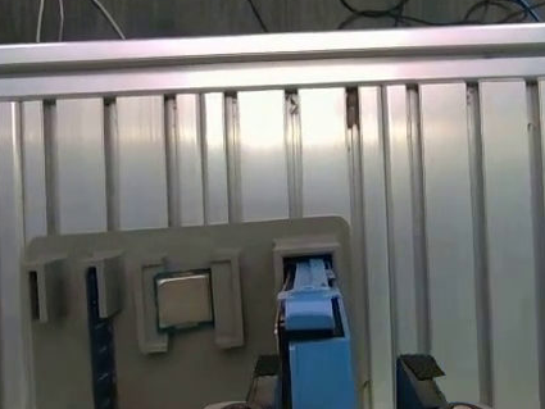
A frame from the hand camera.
### If the column index for the disk were accidentally copied from the processor chip at (182, 300), would it be too large or too small, with columns numbered left to right?
a. too small
b. too large
a

### Suppose the processor chip at (182, 300) and the disk trade spots. Would the processor chip at (182, 300) then be the one farther right in the image?
a. no
b. yes
b

### Of two statements, 'the grey holder at (63, 375) is left of the centre' and 'the grey holder at (63, 375) is right of the centre', which is false, the second or the first?
a. the second
b. the first
a

### Which of the disk or the processor chip at (182, 300) could the wrist camera touch with a shorter straight move?
a. the disk
b. the processor chip
a

### Which side of the grey holder at (63, 375) would you tap to send it toward the middle of the picture, left or right?
a. left
b. right
a

